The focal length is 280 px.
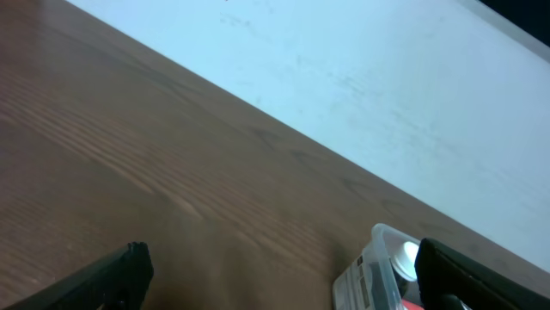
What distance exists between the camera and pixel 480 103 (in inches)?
21.07

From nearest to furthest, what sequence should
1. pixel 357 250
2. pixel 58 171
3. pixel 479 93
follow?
pixel 58 171, pixel 357 250, pixel 479 93

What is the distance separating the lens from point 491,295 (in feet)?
0.204

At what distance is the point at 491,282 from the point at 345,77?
1.733ft

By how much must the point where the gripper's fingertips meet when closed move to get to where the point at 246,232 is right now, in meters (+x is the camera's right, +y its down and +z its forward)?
(-0.036, 0.059, 0.238)

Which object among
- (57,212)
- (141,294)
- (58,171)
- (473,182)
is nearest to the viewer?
(141,294)

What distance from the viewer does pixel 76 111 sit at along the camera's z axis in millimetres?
350

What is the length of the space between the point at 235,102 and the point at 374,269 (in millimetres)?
434

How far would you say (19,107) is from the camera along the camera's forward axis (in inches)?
12.28

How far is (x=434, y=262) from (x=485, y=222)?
2.468 ft

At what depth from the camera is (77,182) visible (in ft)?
0.909

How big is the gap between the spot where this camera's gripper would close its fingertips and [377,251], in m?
0.208

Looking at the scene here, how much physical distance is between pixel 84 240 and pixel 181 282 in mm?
91

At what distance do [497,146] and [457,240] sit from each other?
213mm

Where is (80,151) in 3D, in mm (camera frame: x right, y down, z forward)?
(-219, -4, 307)

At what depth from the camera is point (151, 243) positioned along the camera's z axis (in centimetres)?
26.7

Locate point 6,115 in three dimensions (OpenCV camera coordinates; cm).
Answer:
(-29.1, -4.2, 29.7)

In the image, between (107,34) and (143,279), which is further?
(107,34)

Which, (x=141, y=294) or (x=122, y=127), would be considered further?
(x=122, y=127)

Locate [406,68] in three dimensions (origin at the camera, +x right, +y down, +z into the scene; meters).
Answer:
(0.243, -0.164, 0.526)

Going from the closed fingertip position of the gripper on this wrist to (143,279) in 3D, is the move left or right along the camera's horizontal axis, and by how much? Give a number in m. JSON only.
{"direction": "left", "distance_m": 0.043}

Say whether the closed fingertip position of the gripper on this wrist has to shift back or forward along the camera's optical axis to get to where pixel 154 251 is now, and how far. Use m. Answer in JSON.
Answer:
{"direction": "forward", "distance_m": 0.167}

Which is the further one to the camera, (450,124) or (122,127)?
(450,124)

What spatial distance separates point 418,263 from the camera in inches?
3.71

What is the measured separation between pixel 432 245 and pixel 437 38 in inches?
20.77

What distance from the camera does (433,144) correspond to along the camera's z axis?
59.0 cm

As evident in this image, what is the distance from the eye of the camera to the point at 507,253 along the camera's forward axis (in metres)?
0.678
